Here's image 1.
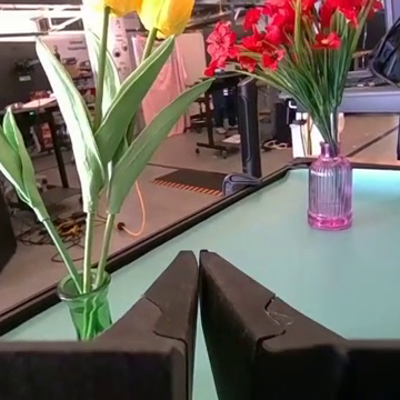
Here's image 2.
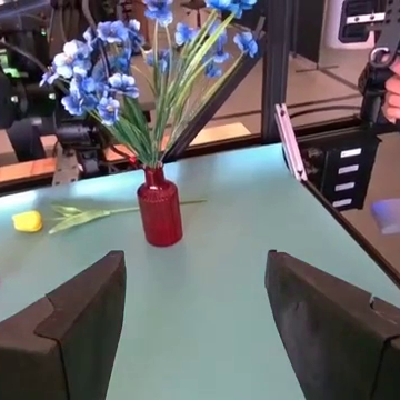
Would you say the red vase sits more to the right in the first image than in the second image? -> yes
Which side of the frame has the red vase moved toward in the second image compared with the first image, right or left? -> left
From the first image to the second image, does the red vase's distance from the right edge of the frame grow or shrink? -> grow
